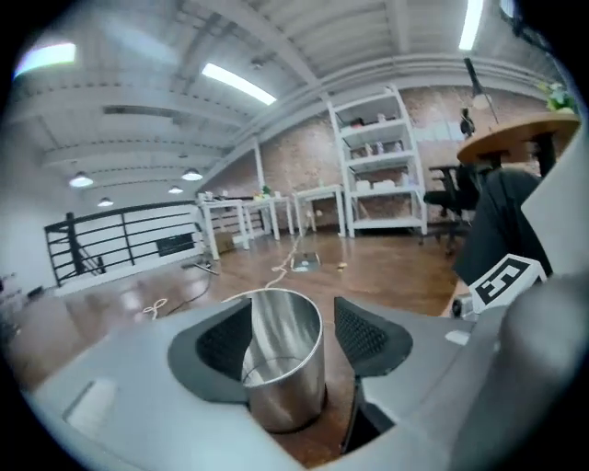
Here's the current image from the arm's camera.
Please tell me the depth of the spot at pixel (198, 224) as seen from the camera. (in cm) ~171.0 cm.
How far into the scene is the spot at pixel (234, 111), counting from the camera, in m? ~2.355 m.
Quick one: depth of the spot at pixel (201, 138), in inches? ~118.5 in.
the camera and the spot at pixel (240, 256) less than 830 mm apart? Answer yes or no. No.
